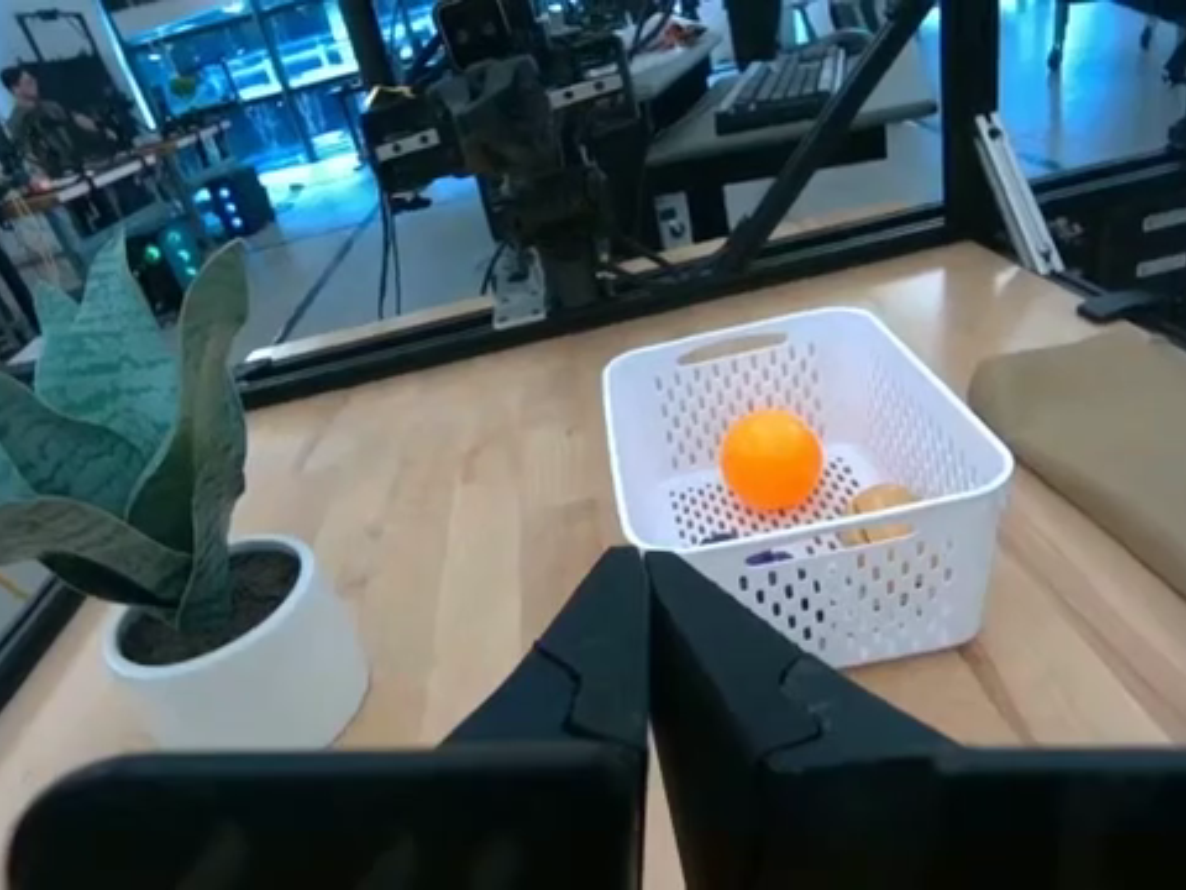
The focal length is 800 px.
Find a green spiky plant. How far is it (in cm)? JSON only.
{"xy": [151, 495], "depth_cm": 30.7}
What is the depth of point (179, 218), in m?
4.04
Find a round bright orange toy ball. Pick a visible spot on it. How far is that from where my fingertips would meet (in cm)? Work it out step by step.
Where the fingertips would meet: at (651, 593), depth: about 11.0 cm
Round bright orange toy ball: at (772, 453), depth: about 41.2 cm
Forward = object depth - fingertip depth = 41.2 - 11.0 = 30.2 cm
Right of the fingertips: about 9.0 cm
Down from the fingertips: about -1.9 cm
Distance = sqrt(forward^2 + right^2 + down^2) = sqrt(30.2^2 + 9.0^2 + (-1.9)^2) = 31.6 cm
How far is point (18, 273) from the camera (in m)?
3.47
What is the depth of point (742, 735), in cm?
6.4
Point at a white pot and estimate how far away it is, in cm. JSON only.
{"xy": [265, 693], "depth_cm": 34.1}
